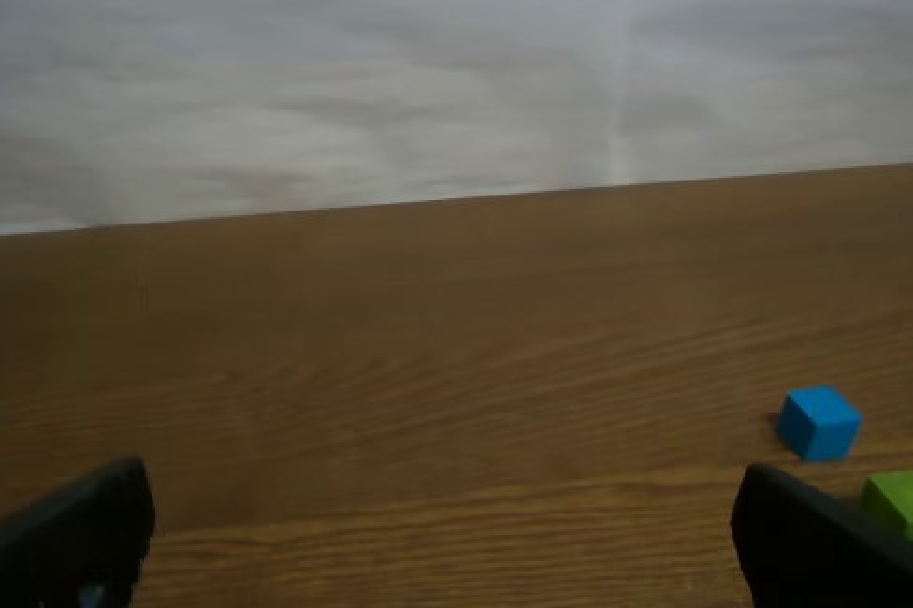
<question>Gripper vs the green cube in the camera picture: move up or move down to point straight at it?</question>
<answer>Down.</answer>
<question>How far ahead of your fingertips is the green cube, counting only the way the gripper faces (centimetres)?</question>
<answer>~13.5 cm.</answer>
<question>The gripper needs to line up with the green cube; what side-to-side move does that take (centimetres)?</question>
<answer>19.8 cm to the right.</answer>
